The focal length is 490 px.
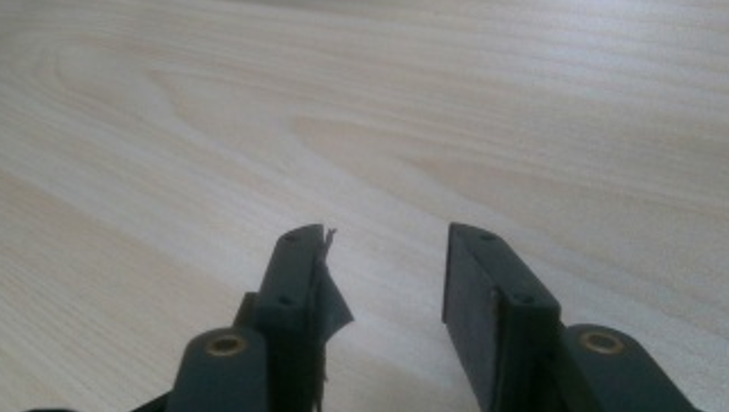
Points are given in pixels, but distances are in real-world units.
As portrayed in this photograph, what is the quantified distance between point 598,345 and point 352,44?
157 mm

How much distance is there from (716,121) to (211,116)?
16.8 cm

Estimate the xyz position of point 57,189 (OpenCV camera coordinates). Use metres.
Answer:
(-0.127, -0.007, 0.198)

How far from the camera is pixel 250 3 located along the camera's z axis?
229mm

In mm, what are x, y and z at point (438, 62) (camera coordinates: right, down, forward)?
(26, -51, 180)

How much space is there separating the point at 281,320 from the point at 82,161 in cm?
17.2

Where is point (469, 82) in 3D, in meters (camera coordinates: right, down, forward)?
(0.036, -0.042, 0.172)

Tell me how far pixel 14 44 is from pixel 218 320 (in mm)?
229

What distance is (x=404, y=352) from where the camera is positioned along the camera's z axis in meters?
0.129

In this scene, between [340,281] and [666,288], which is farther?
[340,281]

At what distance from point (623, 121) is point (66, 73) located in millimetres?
244

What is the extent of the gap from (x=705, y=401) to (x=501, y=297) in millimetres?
68

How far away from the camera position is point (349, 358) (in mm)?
131

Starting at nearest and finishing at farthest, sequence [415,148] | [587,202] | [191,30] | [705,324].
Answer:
[705,324] < [587,202] < [415,148] < [191,30]

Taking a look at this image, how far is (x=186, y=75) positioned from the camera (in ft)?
0.701

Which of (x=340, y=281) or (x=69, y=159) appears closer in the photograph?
(x=340, y=281)

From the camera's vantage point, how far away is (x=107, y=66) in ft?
0.763

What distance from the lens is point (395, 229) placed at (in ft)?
0.489

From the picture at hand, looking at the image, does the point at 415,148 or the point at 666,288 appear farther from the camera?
the point at 415,148

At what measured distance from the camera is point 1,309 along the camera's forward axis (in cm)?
17.2

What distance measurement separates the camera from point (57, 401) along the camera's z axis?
147 millimetres

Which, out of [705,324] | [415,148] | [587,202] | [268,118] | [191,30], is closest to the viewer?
[705,324]

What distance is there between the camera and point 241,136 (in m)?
0.186
